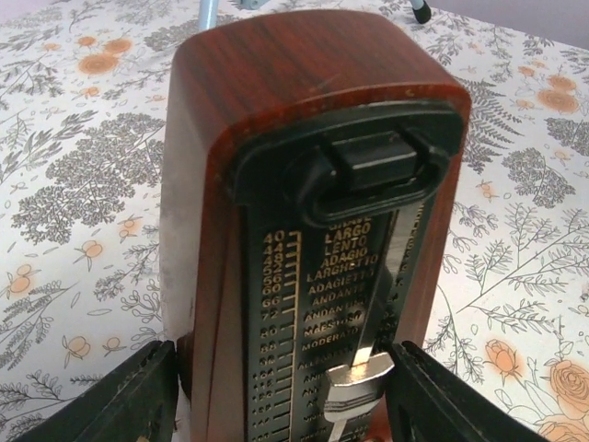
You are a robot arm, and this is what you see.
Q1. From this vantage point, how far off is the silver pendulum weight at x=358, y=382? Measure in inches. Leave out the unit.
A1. 3.4

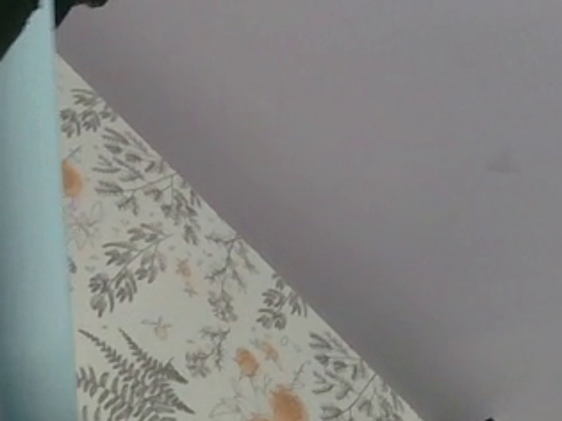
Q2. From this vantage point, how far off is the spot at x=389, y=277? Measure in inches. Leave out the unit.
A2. 24.6

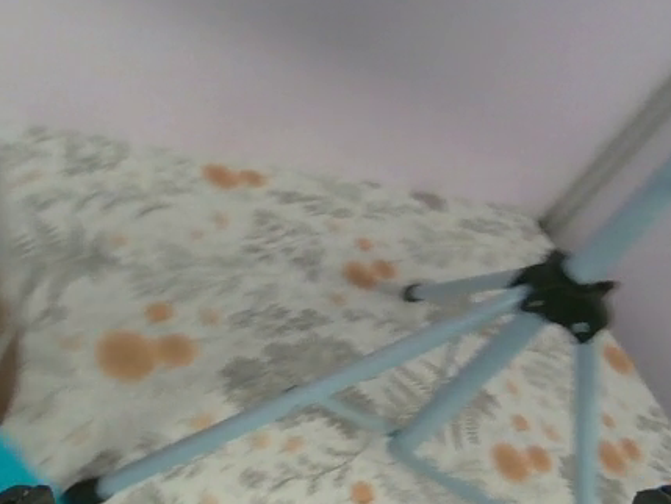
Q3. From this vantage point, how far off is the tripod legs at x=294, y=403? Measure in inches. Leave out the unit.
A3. 16.1

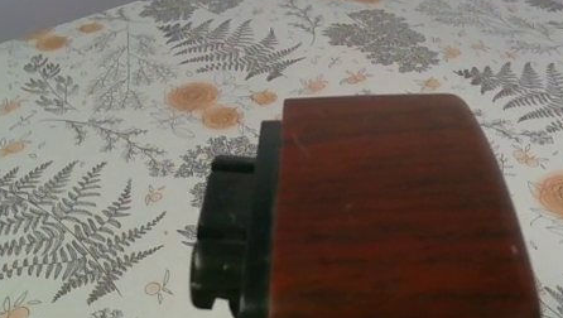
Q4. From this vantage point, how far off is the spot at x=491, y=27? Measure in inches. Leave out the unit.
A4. 19.9

